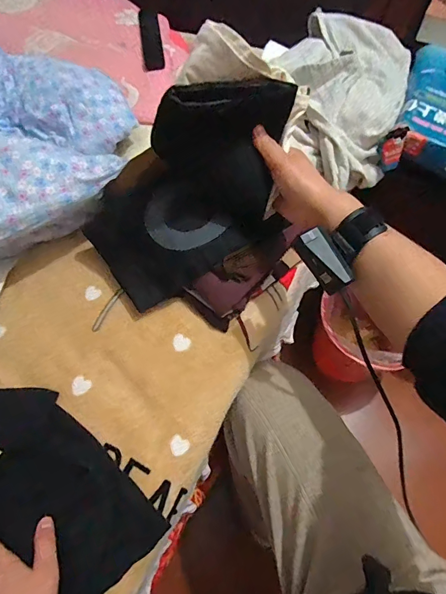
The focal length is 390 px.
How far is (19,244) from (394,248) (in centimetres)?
48.7

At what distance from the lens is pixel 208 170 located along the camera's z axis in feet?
1.64

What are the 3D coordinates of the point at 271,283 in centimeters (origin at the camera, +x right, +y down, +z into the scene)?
(7.0, -2.0, 57.2)

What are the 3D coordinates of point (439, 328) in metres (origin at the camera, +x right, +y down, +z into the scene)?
(0.189, 0.027, 0.343)

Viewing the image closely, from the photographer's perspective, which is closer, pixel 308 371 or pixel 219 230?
pixel 219 230

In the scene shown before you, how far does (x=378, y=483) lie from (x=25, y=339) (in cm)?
50.2

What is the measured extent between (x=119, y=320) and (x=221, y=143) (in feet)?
0.87

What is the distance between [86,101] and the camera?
0.61 m

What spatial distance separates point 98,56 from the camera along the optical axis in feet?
2.31

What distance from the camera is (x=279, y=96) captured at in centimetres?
43.0

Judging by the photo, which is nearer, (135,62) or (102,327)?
(102,327)

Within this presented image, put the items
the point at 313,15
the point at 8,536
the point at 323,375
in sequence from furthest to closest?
the point at 323,375
the point at 313,15
the point at 8,536

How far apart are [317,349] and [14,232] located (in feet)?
2.52

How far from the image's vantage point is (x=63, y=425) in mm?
473

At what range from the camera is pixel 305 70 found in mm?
590

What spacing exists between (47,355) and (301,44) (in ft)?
2.07

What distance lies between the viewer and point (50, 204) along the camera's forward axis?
0.49m

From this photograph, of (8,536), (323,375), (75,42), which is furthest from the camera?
(323,375)

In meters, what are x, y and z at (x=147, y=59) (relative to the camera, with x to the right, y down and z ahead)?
(-0.135, -0.425, 0.702)

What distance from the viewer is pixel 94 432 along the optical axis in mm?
477

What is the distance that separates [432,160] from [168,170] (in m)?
0.41

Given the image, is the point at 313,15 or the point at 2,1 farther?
the point at 2,1

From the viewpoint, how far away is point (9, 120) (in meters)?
0.65
